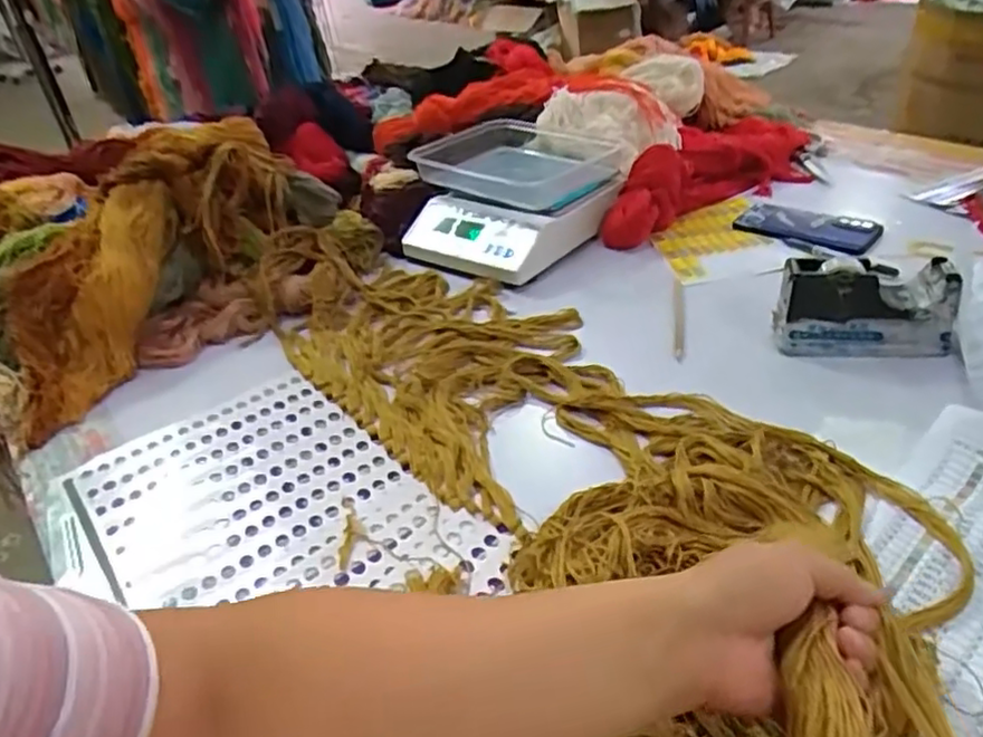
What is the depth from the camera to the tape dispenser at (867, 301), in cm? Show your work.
Edges: (774, 308), (959, 308)
Real span across the line of sight ≈ 17.0 cm
Span in the image = 959 − 774 = 185 px
Focal length ≈ 710 px
Depth = focal length × real span ÷ span in the image = 710 × 17.0 ÷ 185 = 65.2 cm
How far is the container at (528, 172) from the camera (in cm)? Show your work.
Edges: (425, 144), (602, 186)
Real span across the line of sight ≈ 23.8 cm
Span in the image = √((602 − 425)² + (186 − 144)²) = 182 px
Depth = focal length × real span ÷ span in the image = 710 × 23.8 ÷ 182 = 92.8 cm
